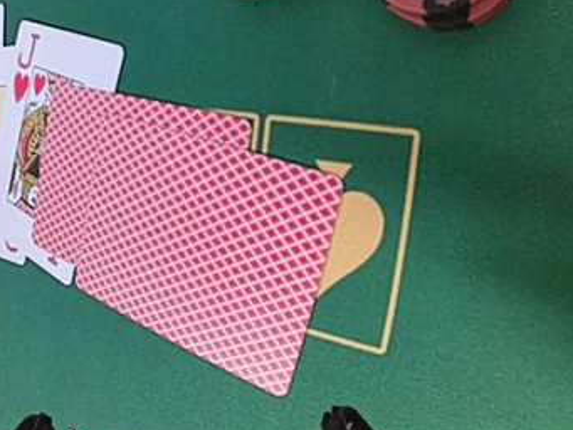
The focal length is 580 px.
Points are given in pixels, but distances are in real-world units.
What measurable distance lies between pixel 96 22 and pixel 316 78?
0.087 metres

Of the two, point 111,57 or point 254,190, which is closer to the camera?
point 254,190

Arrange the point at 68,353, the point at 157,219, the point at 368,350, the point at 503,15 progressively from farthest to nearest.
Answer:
the point at 68,353 → the point at 157,219 → the point at 368,350 → the point at 503,15

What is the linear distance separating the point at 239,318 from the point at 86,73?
9.9cm

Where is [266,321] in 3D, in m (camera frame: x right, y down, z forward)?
(-0.005, 0.029, 0.159)

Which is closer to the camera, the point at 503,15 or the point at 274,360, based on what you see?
the point at 503,15

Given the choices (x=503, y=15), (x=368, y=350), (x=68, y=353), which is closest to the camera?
(x=503, y=15)

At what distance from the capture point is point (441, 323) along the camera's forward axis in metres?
0.135

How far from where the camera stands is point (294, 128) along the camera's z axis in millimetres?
150

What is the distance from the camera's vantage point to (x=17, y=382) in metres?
0.220

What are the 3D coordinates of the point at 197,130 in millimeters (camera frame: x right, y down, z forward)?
(-26, -25, 166)

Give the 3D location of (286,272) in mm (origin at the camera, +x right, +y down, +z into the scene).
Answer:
(0, 15, 155)

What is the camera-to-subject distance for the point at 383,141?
0.139 metres

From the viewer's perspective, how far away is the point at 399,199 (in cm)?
13.8

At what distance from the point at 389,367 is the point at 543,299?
1.64 inches

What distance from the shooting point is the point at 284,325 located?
156 mm

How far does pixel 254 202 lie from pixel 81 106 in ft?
0.253

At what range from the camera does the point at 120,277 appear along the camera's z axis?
183 millimetres

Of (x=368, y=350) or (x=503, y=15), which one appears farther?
(x=368, y=350)

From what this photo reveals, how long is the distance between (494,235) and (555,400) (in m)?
0.042

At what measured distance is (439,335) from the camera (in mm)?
136

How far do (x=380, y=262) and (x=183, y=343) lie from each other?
0.068 meters

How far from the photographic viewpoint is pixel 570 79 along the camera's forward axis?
116 millimetres
